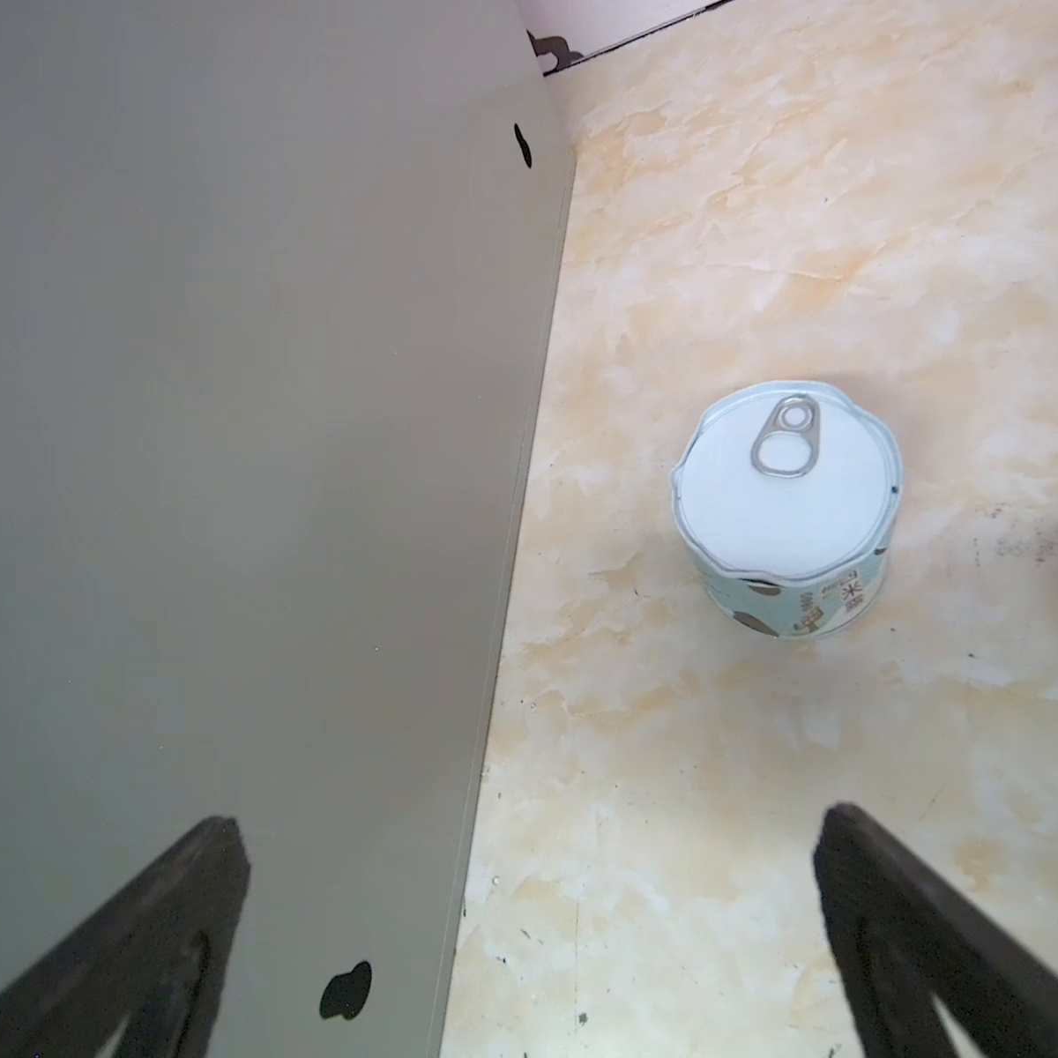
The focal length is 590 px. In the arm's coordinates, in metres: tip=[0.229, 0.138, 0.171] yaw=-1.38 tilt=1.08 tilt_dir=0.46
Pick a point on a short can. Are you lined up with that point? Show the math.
Short can: pixel (790, 472)
Where the gripper would land, going straight down: (712, 866)
Offset right in the picture ≈ 0.057 m
Offset up in the picture ≈ 0.109 m
Picture right, in the arm's axes = (cos(yaw), sin(yaw)) = (cos(-1.38), sin(-1.38)) = (0.190, -0.982)
Picture up, in the arm's axes = (-sin(yaw), cos(yaw)) = (0.982, 0.190)
Move = offset right · picture right + offset up · picture up = 0.057 · (0.190, -0.982) + 0.109 · (0.982, 0.190) = (0.118, -0.035) m
Target = tip + move = (0.229, 0.138) + (0.118, -0.035) = (0.347, 0.103) m
Length of the move = √(0.118² + (-0.035)²) = 0.123 m
Lined up (within 0.02 m)? 0.123 ≥ 0.02, so no
